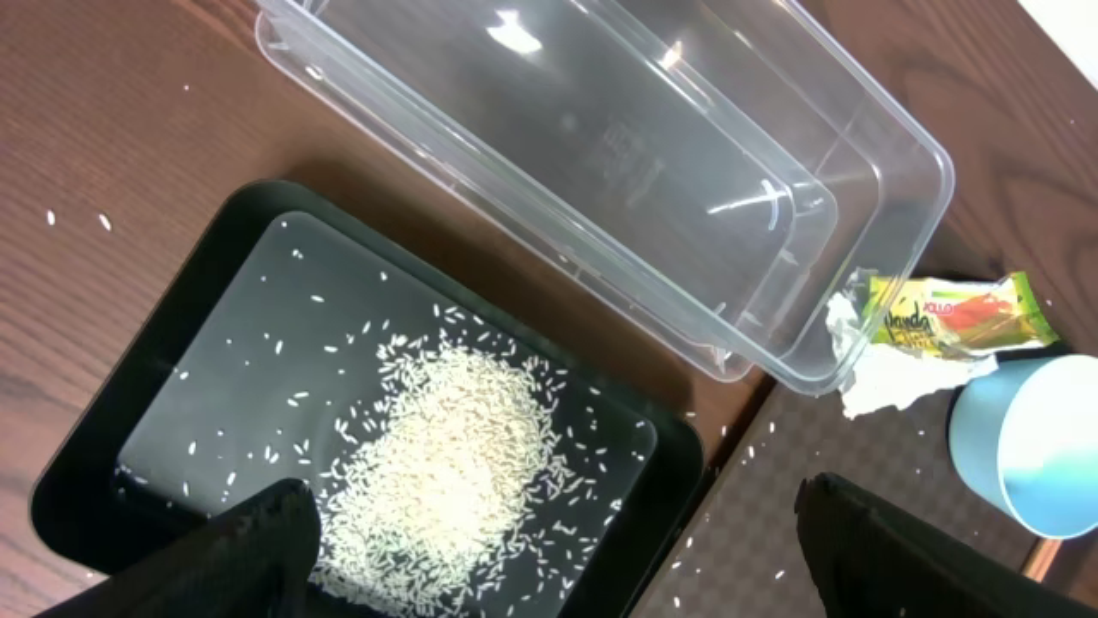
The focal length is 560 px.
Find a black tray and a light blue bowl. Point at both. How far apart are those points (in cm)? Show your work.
Black tray: pixel (112, 508), depth ≈ 26.5 cm
Light blue bowl: pixel (1050, 385), depth ≈ 37.9 cm
Offset across the image ≈ 55.6 cm
Depth offset = 37.9 - 26.5 = 11.4 cm
Total distance = √(offset across the image² + depth offset²) = √(55.6² + 11.4²) = 56.8 cm
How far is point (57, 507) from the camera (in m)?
0.241
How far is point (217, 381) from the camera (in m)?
0.276
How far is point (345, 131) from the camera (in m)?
0.287
